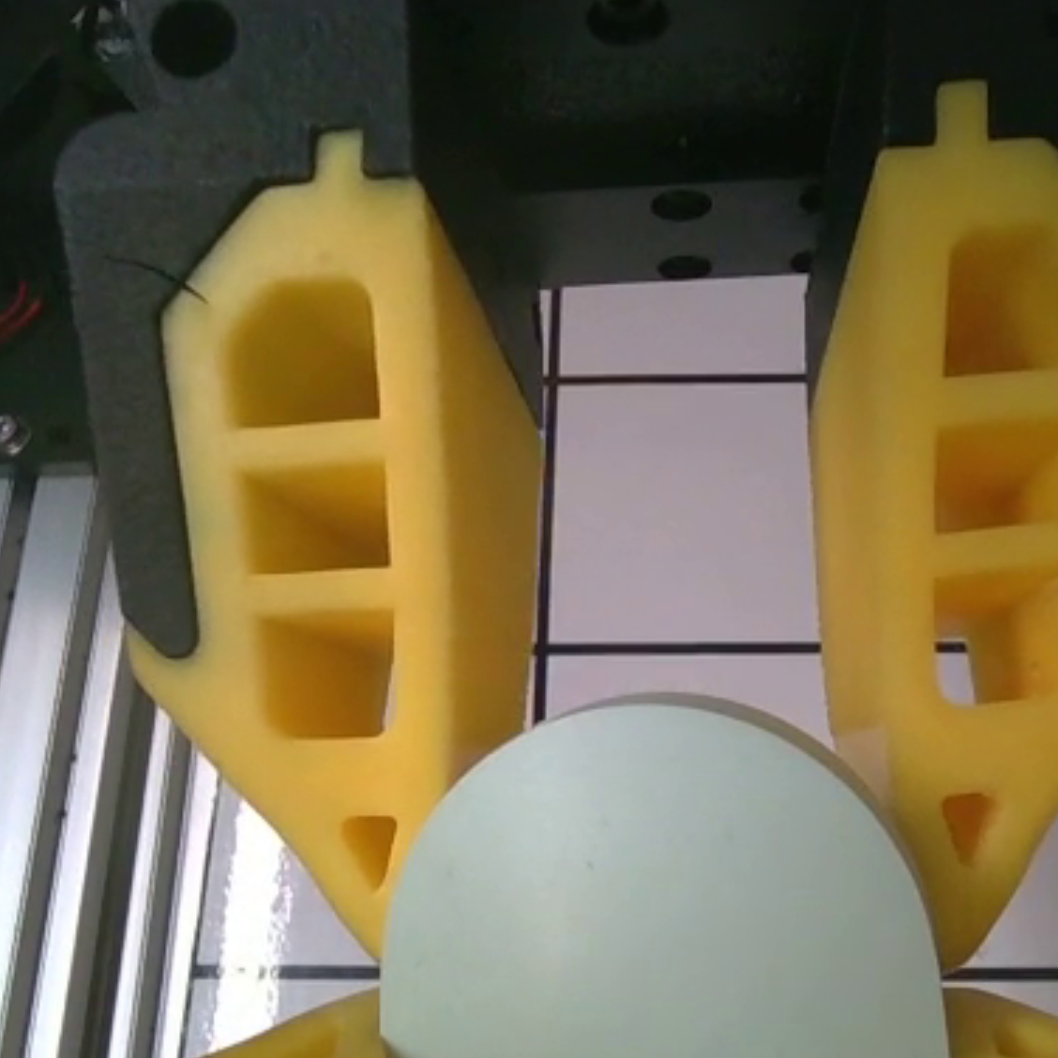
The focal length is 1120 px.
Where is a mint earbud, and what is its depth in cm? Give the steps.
Location: (665, 980)
Edge pixels: (381, 1005), (944, 1005)
Size in pixels = 944 − 381 = 563 px
Physical size ≈ 3.9 cm
Depth = focal length × physical size ÷ size in pixels = 1120 × 3.9 ÷ 563 = 7.8 cm
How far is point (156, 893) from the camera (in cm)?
33.1
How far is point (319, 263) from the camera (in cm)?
7.7
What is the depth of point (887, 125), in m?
0.074
